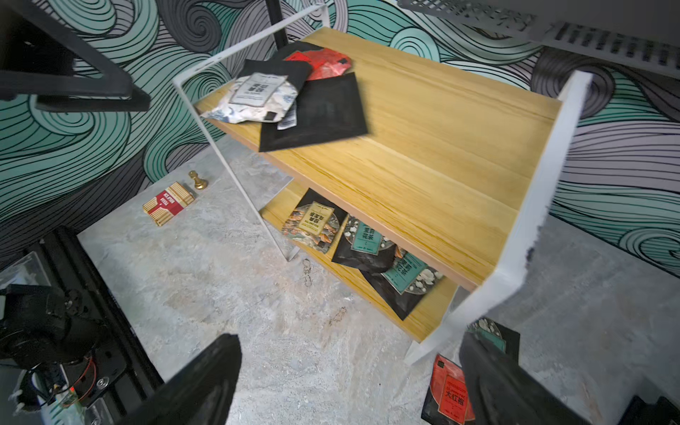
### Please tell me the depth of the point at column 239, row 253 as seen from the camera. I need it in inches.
approx. 20.3 inches

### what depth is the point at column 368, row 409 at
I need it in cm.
approx. 36.7 centimetres

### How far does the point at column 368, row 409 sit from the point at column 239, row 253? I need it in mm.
approx. 363 millimetres

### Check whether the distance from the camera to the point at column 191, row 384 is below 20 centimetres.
yes

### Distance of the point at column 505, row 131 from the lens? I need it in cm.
approx. 18.4 centimetres

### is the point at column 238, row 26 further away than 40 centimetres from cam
yes

